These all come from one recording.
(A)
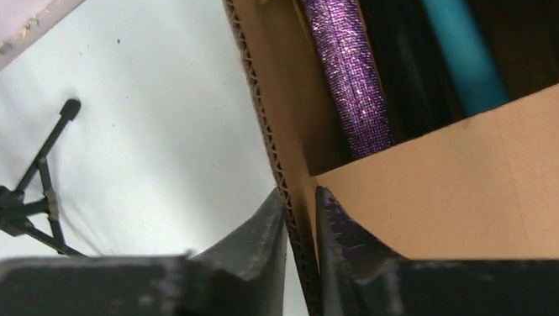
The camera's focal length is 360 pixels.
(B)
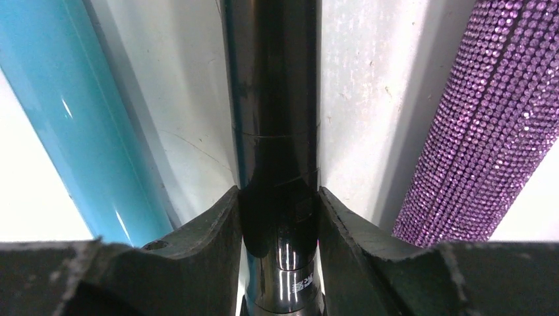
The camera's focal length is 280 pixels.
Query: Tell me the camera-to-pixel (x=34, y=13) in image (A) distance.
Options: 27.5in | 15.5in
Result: 15.5in
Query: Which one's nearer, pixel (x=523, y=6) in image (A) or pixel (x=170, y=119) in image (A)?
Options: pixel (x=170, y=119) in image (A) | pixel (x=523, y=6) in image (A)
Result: pixel (x=523, y=6) in image (A)
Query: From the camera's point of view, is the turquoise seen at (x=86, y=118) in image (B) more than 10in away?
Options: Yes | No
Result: No
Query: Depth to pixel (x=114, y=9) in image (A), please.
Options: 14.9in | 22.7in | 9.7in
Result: 14.9in
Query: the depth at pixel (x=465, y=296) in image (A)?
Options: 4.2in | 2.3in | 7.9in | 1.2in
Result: 1.2in
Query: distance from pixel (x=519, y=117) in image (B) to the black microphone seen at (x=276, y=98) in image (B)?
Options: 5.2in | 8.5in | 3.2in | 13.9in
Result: 3.2in
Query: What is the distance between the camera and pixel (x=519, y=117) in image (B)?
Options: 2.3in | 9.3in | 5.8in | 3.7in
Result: 3.7in
